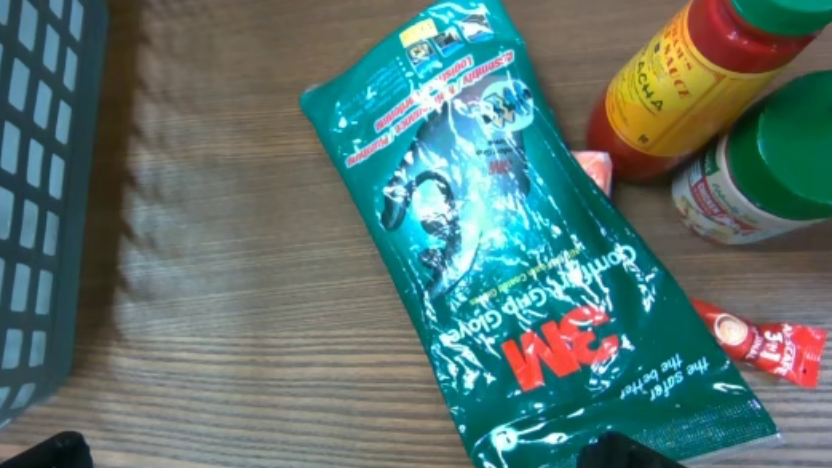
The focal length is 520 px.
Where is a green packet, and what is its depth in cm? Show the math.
Position in the image: (575, 355)
Edges: (421, 340), (616, 213)
Size in pixels = sqrt((616 - 421)^2 + (340 - 213)^2) = 233 px
Physical size ≈ 12.6 cm
Depth = focal length * physical size / size in pixels = 520 * 12.6 / 233 = 28.1 cm
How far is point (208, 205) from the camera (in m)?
0.359
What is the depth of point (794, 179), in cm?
23.2
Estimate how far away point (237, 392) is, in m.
0.337
